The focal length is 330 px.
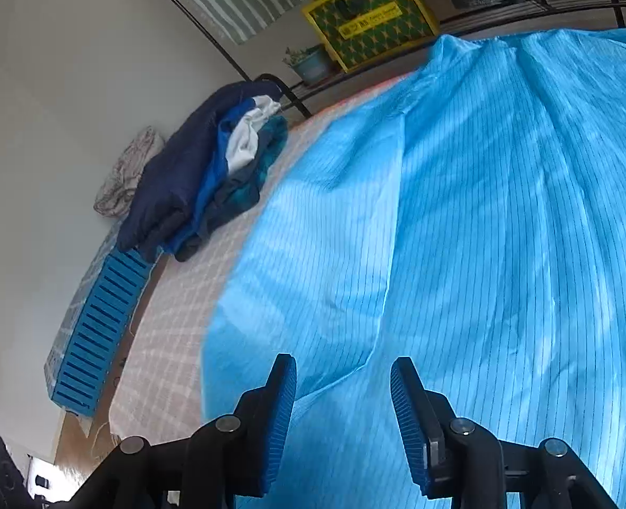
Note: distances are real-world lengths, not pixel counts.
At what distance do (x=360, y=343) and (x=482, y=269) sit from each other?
0.304ft

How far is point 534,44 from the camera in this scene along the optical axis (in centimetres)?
26.9

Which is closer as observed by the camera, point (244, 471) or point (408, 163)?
point (244, 471)

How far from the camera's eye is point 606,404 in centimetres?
8.9

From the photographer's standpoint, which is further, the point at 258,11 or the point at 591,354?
the point at 258,11

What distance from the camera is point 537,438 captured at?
0.106 meters

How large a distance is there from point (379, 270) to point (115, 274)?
183.8 centimetres

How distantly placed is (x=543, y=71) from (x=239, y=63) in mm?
1151

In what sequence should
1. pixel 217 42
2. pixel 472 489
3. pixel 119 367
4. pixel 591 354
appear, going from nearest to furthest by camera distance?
pixel 472 489
pixel 591 354
pixel 217 42
pixel 119 367

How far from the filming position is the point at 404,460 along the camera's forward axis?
0.144 m

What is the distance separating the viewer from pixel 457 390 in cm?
14.9

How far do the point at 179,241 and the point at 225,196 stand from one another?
0.110 metres

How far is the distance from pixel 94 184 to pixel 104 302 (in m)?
1.205

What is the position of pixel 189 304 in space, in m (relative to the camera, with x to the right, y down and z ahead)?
(-0.181, 0.070, 0.446)

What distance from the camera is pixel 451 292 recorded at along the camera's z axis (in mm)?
186

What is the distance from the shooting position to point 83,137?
2056 mm

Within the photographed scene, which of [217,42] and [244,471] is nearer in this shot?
[244,471]

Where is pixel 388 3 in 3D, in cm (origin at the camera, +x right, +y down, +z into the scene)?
(18.8, -70.3, 69.0)

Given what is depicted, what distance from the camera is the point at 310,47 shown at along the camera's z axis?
1.005m

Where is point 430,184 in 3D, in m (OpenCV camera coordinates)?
(0.098, -0.060, 0.256)

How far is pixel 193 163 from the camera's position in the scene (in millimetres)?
445

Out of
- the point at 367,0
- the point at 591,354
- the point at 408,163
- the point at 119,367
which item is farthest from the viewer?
the point at 119,367

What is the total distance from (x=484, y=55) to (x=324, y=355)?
402 millimetres
